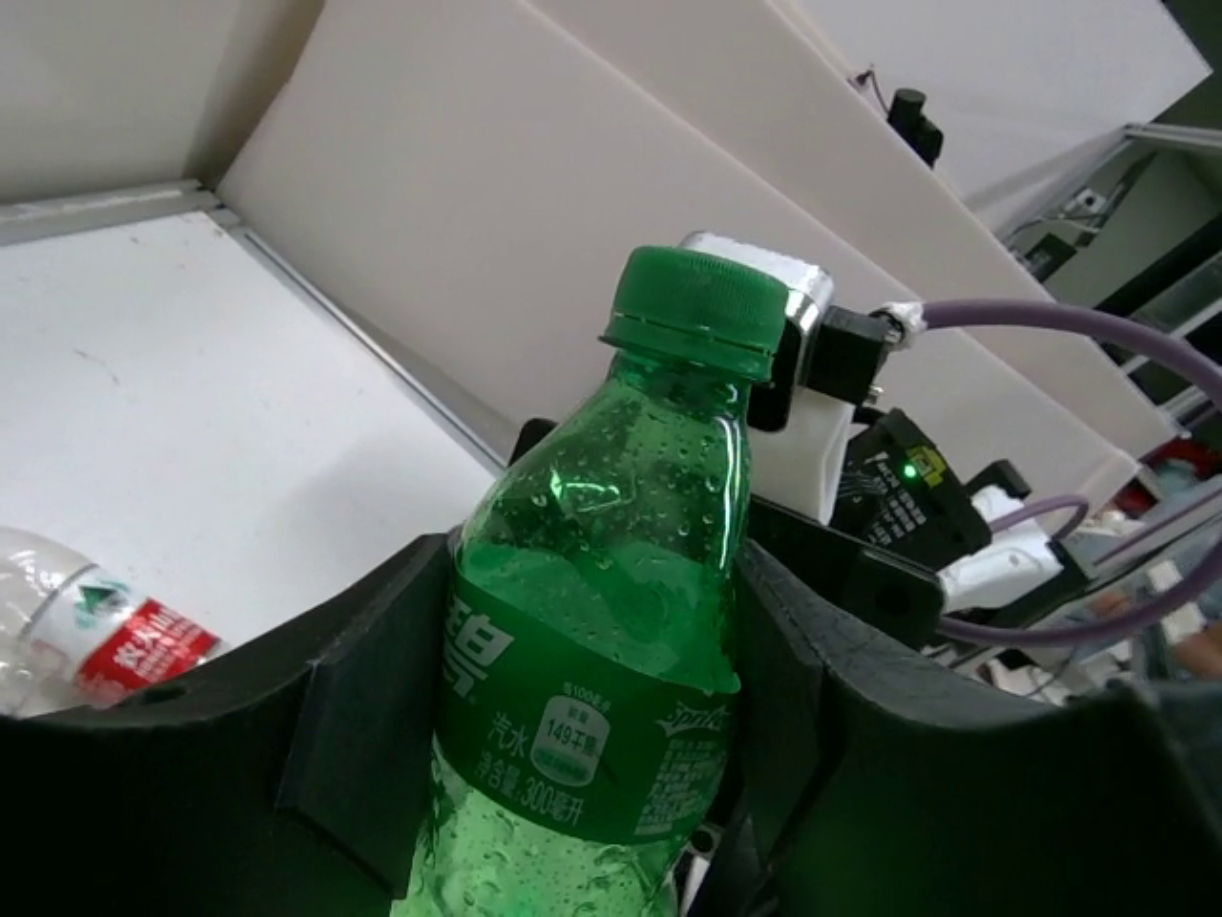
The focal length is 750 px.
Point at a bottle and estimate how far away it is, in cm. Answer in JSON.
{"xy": [592, 682], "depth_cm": 11.4}
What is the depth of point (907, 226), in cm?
79.9
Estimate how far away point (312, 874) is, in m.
0.080
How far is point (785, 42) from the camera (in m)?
0.744
